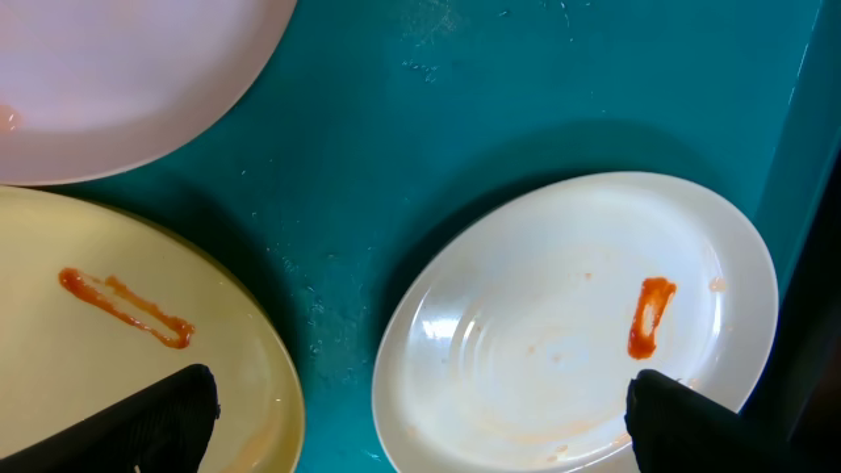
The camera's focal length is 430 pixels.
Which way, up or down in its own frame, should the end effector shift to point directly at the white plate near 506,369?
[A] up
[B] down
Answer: B
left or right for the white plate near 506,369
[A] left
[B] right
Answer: B
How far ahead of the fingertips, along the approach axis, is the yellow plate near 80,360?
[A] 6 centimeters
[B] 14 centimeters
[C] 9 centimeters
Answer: A
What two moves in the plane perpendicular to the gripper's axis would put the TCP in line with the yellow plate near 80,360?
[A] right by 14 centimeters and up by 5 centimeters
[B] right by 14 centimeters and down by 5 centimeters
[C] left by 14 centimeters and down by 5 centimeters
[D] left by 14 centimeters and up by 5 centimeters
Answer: C
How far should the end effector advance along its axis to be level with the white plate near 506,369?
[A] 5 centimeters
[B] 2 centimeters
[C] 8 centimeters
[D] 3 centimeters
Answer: C
